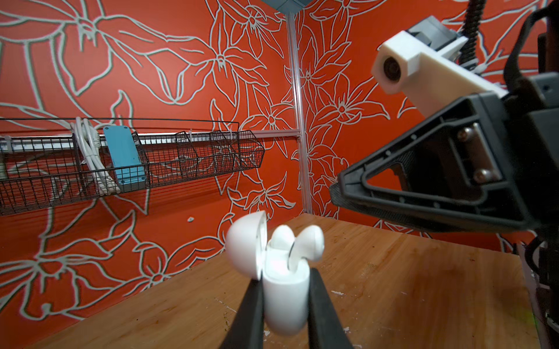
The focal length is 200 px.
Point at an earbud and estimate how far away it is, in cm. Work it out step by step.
Location: (307, 247)
Endpoints: (293, 244), (321, 255)
Apparent size = sqrt((321 - 293)**2 + (255 - 244)**2) = 30 px
True size ~ 1.3 cm
Distance = focal length * true size / apparent size = 200 * 1.3 / 30 = 8.7 cm
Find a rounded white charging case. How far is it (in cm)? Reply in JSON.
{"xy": [259, 259], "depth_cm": 8.0}
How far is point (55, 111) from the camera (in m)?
0.445
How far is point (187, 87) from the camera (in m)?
0.645
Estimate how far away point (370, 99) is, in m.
0.770
